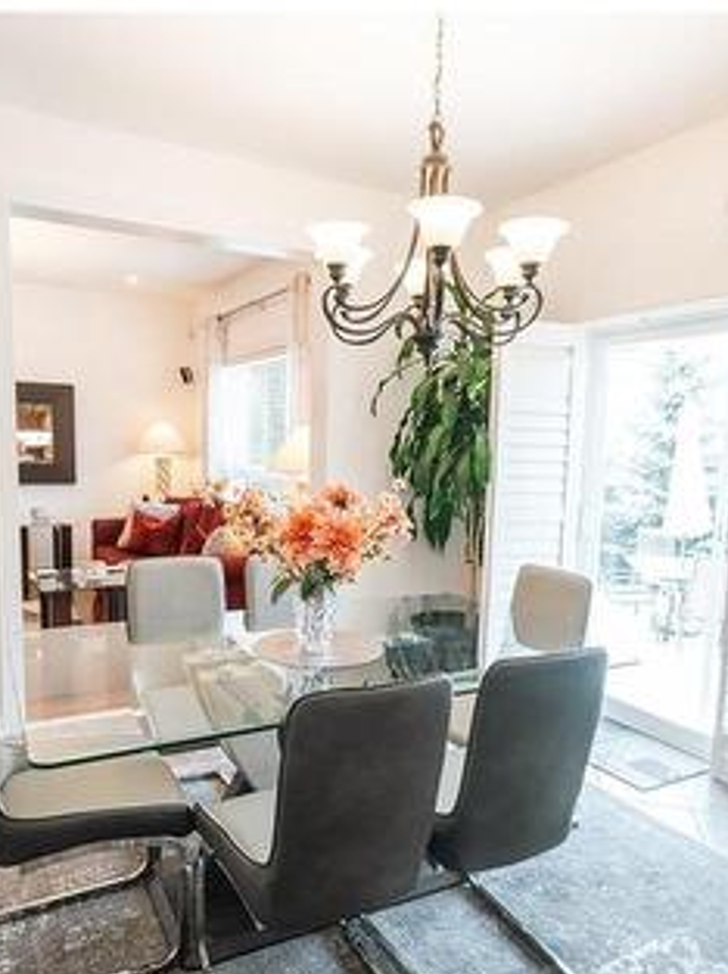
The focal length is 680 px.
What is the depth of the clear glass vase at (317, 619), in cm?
227.9
